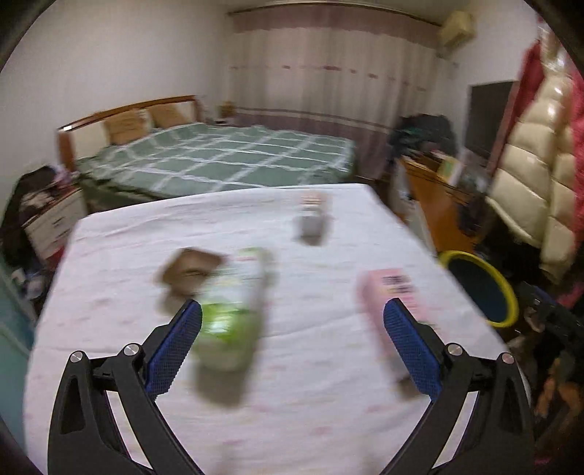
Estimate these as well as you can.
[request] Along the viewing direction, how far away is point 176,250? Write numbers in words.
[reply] thirty centimetres
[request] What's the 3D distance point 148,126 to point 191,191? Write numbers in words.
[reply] one hundred seventy-two centimetres
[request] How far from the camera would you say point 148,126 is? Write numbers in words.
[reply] one hundred seventy-eight centimetres
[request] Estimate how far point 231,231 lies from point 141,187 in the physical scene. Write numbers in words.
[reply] ninety centimetres
